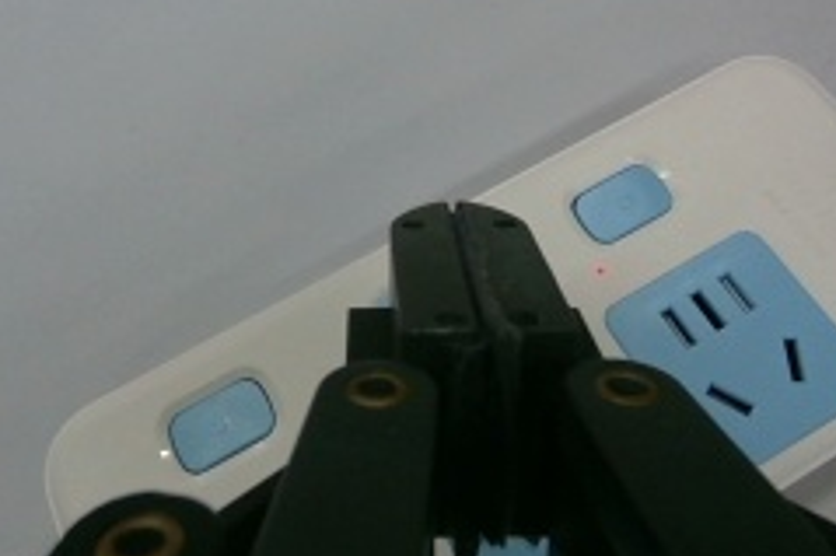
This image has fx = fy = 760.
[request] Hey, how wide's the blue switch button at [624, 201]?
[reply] 11 millimetres.
